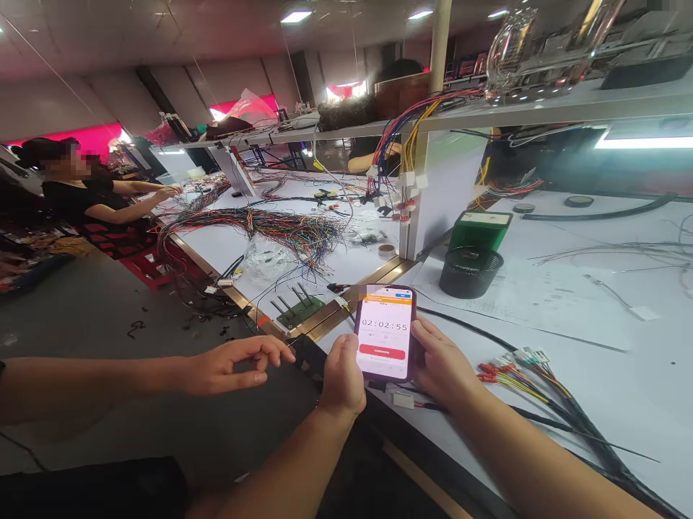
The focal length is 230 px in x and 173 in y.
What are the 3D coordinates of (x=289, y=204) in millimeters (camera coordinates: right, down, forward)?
(-258, -327, 986)

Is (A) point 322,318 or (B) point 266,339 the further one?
(A) point 322,318

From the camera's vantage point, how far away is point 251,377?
24.7 cm

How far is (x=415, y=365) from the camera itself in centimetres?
32.3

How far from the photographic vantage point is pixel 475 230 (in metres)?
0.455

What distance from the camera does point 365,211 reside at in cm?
80.8

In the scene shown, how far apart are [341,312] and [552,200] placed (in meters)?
0.739

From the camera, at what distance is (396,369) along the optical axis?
322 millimetres

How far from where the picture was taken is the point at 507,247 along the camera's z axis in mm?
574

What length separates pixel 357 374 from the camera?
295 mm

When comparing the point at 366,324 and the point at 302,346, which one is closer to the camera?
the point at 366,324

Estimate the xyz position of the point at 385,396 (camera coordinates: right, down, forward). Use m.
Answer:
(0.052, 0.254, 0.331)

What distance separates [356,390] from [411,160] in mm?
434

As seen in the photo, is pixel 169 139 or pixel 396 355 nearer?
pixel 396 355

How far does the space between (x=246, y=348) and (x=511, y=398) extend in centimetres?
34.6

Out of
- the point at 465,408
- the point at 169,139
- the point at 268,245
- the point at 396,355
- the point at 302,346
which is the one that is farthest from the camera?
the point at 169,139

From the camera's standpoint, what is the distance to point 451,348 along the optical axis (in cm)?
30.2

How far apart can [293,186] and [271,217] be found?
479mm

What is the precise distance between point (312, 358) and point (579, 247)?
63.0cm

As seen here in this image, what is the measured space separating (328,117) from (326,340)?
0.527 m

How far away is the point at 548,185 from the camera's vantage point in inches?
30.39

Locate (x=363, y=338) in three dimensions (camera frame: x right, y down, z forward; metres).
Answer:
(0.023, 0.153, 0.339)

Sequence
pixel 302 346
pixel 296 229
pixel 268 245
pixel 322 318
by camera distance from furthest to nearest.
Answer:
1. pixel 296 229
2. pixel 268 245
3. pixel 322 318
4. pixel 302 346
